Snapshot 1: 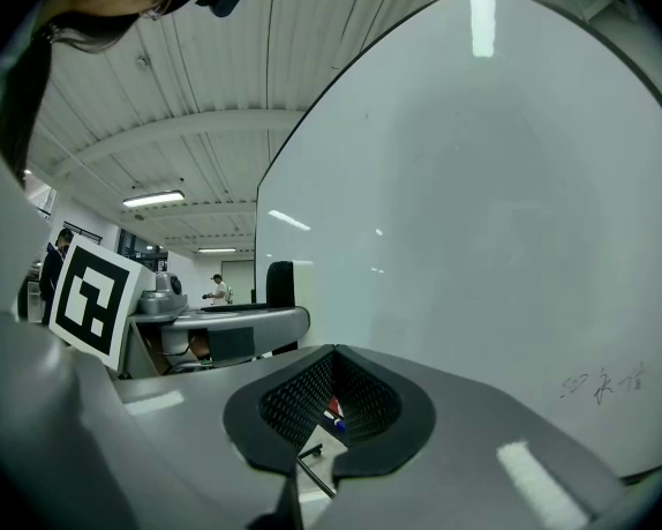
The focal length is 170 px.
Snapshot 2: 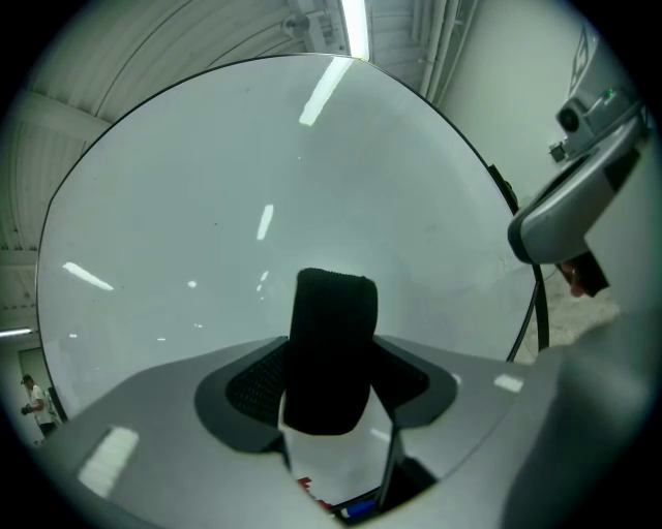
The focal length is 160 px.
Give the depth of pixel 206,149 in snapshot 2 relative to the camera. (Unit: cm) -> Around 14.3 centimeters.
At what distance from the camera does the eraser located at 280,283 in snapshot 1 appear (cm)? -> Around 15.9 centimeters.
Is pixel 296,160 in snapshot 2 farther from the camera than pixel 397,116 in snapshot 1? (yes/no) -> No.
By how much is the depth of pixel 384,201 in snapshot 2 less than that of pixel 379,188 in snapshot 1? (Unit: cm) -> 9.7 centimeters.
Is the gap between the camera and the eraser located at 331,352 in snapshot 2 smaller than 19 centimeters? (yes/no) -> Yes.
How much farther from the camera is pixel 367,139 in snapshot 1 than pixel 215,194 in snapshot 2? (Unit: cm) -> 13.4 centimeters.
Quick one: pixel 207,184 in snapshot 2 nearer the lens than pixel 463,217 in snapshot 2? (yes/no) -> Yes.
